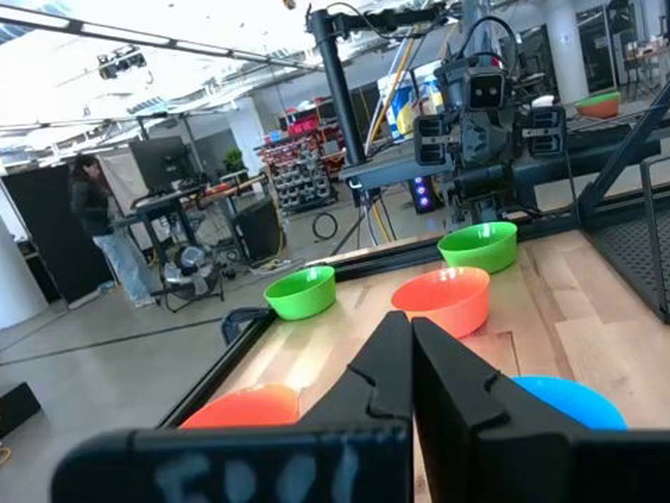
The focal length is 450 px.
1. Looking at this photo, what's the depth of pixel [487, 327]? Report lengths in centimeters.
38.0cm
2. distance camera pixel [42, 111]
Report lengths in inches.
175.2in
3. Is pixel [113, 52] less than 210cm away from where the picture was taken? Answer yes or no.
No
